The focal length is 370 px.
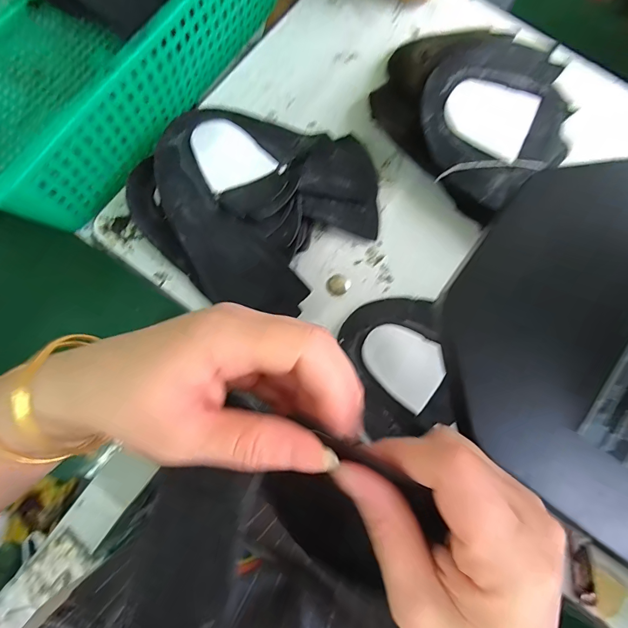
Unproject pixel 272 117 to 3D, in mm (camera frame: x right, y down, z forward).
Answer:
(-49, -235, 437)

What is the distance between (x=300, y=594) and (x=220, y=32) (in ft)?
1.707

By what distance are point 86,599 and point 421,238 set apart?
0.397 metres

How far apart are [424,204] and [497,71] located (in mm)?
150

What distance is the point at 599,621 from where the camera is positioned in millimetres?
343

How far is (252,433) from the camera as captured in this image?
132 millimetres

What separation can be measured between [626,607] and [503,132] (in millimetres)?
483

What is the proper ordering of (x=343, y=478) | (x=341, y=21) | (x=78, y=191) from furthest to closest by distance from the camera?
1. (x=341, y=21)
2. (x=78, y=191)
3. (x=343, y=478)

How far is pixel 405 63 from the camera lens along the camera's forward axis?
44.0 cm

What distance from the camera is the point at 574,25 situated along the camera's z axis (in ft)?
5.085

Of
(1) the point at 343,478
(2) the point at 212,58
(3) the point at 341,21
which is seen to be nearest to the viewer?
(1) the point at 343,478

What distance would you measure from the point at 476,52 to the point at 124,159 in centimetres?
39.7

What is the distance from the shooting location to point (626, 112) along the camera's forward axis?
45.6cm

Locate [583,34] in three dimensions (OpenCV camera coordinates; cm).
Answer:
(114.6, -118.7, 155.2)

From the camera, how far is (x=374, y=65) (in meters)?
0.456

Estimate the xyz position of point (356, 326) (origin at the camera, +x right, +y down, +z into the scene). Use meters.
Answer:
(0.046, 0.014, 0.390)

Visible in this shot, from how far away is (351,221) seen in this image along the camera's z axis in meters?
0.408

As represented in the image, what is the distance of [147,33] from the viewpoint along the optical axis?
0.326m

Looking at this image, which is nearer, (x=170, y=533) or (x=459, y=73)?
(x=170, y=533)

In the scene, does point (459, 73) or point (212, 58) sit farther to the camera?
point (212, 58)

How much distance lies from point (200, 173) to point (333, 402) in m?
0.315

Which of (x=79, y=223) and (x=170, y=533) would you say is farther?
(x=79, y=223)

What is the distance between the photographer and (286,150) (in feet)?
1.307
